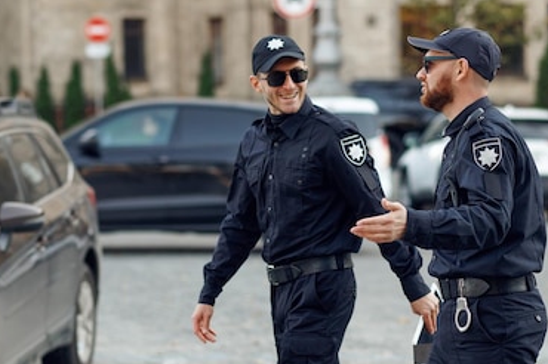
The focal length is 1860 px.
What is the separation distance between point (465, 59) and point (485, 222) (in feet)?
1.90

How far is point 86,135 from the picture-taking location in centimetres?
2036

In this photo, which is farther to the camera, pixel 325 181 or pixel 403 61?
pixel 403 61

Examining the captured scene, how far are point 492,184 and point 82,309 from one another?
6153mm

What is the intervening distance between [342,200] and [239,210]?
0.44 m

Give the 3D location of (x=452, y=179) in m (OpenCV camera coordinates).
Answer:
(0.55, -0.01, 5.72)

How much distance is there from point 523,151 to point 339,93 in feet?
79.9

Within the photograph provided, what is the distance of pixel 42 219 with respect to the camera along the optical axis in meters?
9.69

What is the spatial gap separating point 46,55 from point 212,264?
153 ft

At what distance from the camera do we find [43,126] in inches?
463

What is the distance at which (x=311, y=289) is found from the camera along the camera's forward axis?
648 cm

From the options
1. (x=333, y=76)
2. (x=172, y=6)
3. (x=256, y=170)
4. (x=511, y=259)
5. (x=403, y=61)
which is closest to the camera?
(x=511, y=259)

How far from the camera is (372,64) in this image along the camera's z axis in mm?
45345

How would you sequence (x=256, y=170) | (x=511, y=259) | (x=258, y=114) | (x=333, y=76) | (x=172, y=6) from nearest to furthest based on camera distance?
(x=511, y=259) < (x=256, y=170) < (x=258, y=114) < (x=333, y=76) < (x=172, y=6)

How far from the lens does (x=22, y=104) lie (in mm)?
11672

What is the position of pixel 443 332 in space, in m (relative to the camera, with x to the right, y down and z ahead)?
(0.53, 0.47, 5.83)

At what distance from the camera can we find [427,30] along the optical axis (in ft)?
140

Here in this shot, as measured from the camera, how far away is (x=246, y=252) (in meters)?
6.97

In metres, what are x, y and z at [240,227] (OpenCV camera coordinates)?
(-0.12, 0.17, 6.86)

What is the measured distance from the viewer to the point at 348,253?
6.58 m

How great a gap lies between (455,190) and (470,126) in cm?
20

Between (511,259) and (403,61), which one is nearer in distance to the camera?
(511,259)

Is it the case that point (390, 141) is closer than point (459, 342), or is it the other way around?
point (459, 342)
